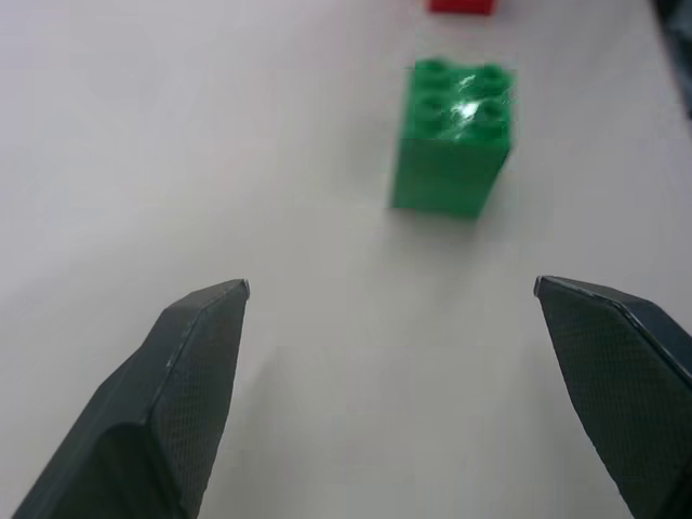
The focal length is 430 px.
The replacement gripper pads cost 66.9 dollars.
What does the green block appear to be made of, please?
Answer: It appears to be made of shiny plastic.
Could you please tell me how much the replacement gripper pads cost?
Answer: 66.9 dollars
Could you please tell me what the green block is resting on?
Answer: The green block is resting on a plain, pale surface.
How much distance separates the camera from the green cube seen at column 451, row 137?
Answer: The green cube seen at column 451, row 137 is at a depth of 121 mm.
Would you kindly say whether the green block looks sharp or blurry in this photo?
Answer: The green block looks somewhat blurry.
